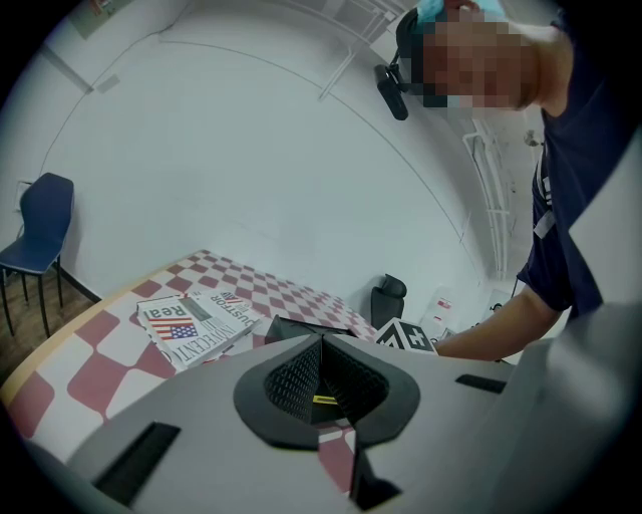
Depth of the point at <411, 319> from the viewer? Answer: 167 cm.
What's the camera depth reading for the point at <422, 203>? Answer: 135 cm.
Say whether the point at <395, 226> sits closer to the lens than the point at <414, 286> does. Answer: Yep.
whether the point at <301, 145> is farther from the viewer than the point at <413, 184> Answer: Nope.
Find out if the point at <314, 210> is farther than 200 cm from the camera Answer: Nope.
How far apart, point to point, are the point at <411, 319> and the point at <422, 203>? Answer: 140 cm.
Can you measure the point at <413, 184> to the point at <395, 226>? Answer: 50 cm.
